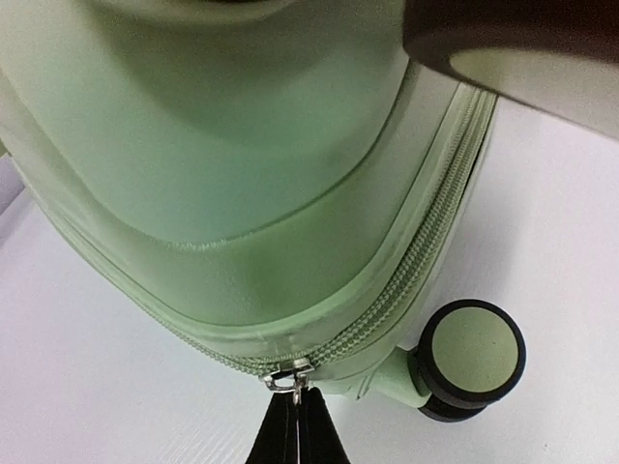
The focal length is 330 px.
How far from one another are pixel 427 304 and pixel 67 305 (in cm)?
31.2

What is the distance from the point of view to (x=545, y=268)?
0.194 meters

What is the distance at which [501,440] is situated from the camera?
140mm

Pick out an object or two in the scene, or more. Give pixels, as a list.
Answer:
- black-and-green wheel (471, 355)

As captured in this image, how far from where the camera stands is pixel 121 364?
0.701 feet

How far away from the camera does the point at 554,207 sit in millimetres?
220

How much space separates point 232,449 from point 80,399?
13.7 centimetres

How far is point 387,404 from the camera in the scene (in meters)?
0.170

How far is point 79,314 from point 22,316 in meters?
0.100

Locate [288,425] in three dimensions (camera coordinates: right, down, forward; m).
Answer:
(-0.003, 0.046, 0.070)

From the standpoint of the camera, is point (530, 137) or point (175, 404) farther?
point (530, 137)

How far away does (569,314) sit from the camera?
17.0 cm

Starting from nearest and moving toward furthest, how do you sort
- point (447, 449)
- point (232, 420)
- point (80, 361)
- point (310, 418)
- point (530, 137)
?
point (310, 418) < point (447, 449) < point (232, 420) < point (80, 361) < point (530, 137)

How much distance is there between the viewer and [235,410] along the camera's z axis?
18.3cm

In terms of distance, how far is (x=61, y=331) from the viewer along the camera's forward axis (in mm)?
241

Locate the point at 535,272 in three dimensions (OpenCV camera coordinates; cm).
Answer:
(16.4, 2.8, 19.4)

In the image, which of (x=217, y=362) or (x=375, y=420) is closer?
(x=375, y=420)

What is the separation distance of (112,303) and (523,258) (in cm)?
32.8
